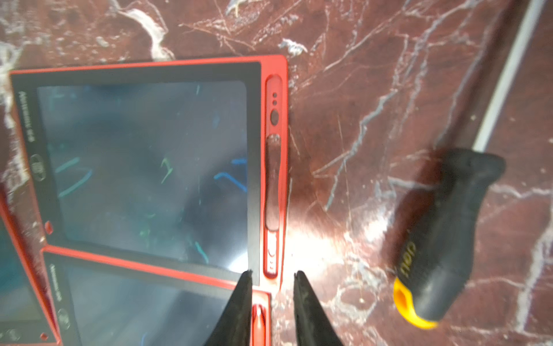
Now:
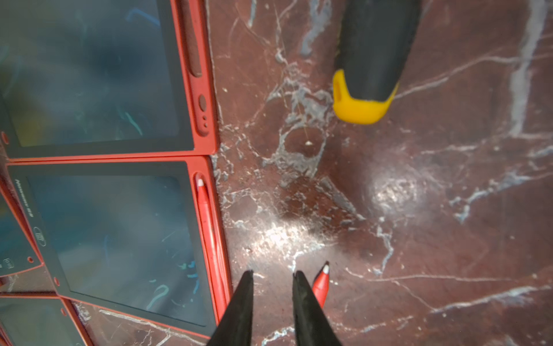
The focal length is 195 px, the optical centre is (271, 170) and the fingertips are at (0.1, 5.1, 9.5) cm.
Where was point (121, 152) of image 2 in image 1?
[182, 270]
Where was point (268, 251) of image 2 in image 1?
out of view
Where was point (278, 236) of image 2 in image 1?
out of view
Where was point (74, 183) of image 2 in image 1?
[121, 283]
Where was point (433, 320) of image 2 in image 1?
out of view
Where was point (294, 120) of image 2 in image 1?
[351, 282]
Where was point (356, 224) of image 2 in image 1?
out of view
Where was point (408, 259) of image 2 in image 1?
out of view
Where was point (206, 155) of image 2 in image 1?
[269, 293]
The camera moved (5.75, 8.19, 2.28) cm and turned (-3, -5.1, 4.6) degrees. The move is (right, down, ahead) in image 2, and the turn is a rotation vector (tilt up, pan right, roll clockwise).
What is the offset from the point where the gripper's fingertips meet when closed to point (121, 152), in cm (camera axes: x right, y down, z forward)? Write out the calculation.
Match in image 1: (182, 270)
Lens distortion: small
Without the rotation = (182, 270) rotated by (3, 5.1, -4.6) degrees = (211, 260)
Disparity in y = 260 − 152 = 108 px
Pixels from centre = 260 − 170 = 90 px
Depth = (focal length × move down − pixels from centre × move ahead) ÷ disparity = (195 × 8.19 − 90 × 2.28) ÷ 108 = (1597.05 − 205.2) ÷ 108 = 1391.85 ÷ 108 = 12.9 cm
Right of the camera = (x − centre x) × depth ÷ focal length = (121 − 271) × 12.9 ÷ 195 = -9.9 cm
Down from the camera = (y − centre y) × depth ÷ focal length = (152 − 170) × 12.9 ÷ 195 = -1.2 cm
From the fingertips = (right, down, depth) − fingertips = (-9.9, -1.2, 12.9) − (0.1, 5.1, 9.5) = (-10.0, -6.3, 3.4) cm
If I closed now, would that point be between the fingertips? no
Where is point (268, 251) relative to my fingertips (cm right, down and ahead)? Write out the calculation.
Match in image 1: out of view, so can't triangulate
Estimated depth ≈ 12.9 cm
Right of the camera ≈ -0.2 cm
Down from the camera ≈ 5.0 cm
From the fingertips = (right, down, depth) − fingertips = (-0.2, 5.0, 12.9) − (0.1, 5.1, 9.5) = (-0.3, -0.1, 3.4) cm
If I closed now, would that point be between the fingertips? no
